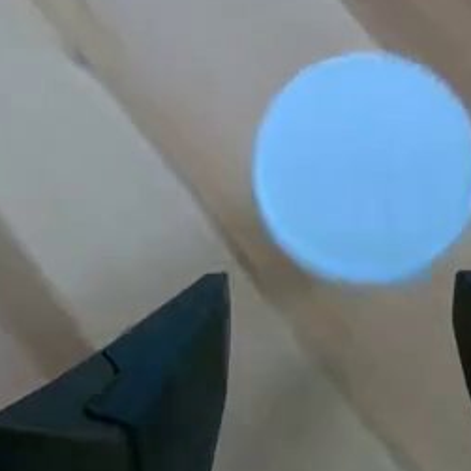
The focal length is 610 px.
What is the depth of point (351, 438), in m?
0.12
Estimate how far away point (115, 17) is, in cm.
13.3
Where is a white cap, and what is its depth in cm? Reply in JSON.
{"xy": [366, 166], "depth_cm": 7.2}
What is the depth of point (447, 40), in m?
0.13
